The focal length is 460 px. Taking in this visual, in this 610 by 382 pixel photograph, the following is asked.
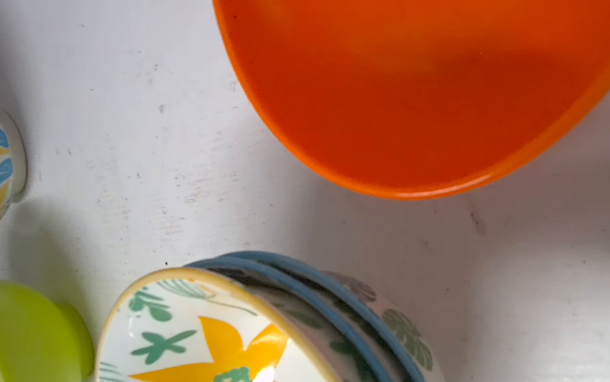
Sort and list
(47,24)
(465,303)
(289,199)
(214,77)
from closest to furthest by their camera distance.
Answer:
(465,303) → (289,199) → (214,77) → (47,24)

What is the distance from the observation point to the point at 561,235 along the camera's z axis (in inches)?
5.21

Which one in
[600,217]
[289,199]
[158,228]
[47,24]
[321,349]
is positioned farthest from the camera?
[47,24]

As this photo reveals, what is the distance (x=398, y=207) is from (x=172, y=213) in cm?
13.3

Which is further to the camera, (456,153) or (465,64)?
(465,64)

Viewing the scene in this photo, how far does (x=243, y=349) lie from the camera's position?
17.1 cm

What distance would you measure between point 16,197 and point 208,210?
0.596ft

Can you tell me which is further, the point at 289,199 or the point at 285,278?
the point at 289,199

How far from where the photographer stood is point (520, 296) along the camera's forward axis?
142 mm

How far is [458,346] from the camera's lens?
0.158m

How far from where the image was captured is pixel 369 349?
0.342 ft

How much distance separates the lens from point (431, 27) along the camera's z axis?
0.460 feet

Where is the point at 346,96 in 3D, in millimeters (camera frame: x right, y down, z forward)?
(13, -24, 133)

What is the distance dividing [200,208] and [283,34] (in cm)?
12.3

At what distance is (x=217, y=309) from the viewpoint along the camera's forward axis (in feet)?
0.509

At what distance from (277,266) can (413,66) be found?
6.7cm

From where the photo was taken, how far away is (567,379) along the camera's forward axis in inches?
5.28

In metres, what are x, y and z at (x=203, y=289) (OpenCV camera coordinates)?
(-0.026, 0.025, 0.129)

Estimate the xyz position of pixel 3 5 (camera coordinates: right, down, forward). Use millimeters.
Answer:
(-175, -100, 334)

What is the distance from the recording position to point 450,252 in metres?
0.158

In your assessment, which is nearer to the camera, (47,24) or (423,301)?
(423,301)

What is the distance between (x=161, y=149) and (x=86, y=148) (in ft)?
0.222

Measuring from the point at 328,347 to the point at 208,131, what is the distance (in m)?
0.150
